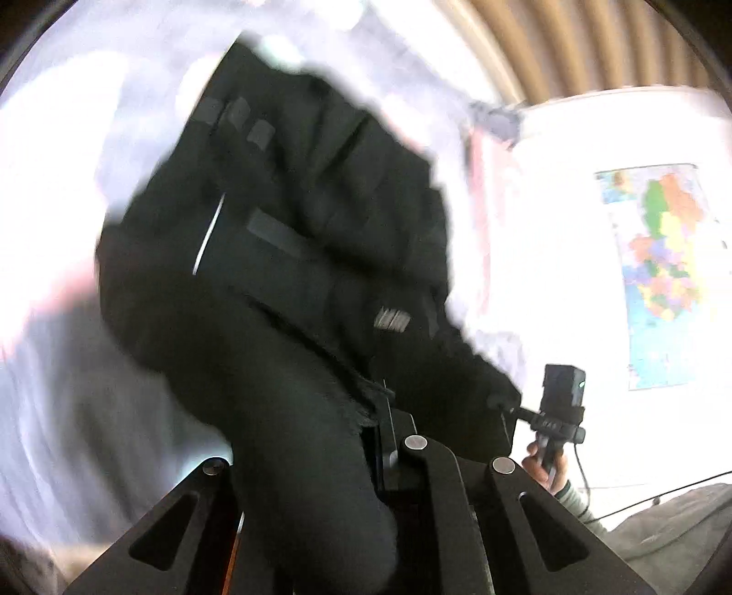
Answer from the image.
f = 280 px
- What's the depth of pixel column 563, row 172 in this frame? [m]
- 0.815 metres
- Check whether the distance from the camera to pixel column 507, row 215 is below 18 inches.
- no
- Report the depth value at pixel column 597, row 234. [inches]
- 29.6 inches
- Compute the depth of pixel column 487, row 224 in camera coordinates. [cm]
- 67.9 centimetres
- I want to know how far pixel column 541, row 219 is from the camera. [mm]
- 909 millimetres
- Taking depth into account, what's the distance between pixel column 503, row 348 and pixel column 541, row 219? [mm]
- 583 millimetres
